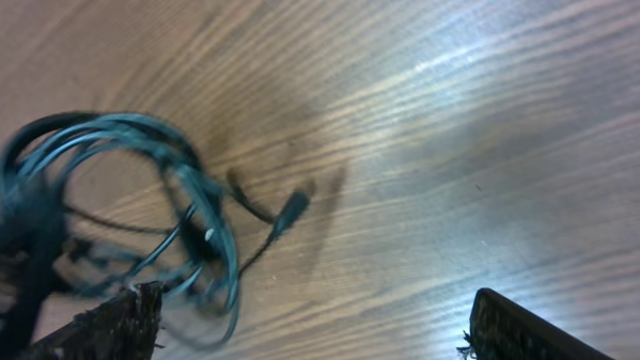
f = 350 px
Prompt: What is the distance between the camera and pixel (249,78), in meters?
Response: 0.308 m.

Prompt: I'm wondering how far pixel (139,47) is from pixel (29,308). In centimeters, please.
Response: 26.9 cm.

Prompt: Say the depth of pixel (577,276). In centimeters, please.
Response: 24.1 cm.

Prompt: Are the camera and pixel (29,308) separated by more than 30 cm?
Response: No.

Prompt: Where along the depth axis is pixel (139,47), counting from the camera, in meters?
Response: 0.350 m.

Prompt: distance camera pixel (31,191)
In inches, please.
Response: 7.6 in.

